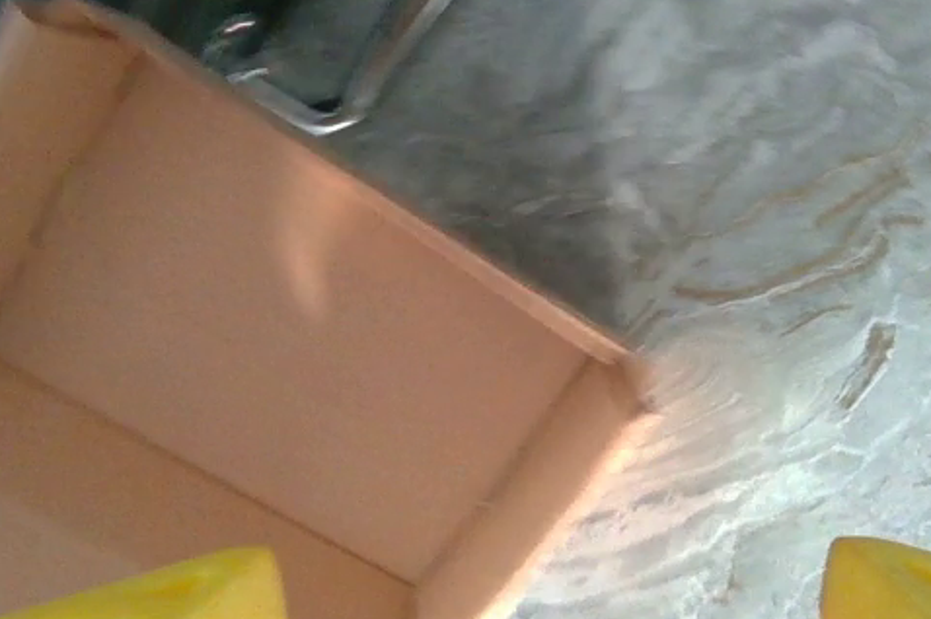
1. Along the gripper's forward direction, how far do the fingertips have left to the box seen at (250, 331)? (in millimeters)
That'd be 115 millimeters.
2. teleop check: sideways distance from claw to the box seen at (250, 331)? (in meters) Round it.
Just about 0.08 meters to the left.
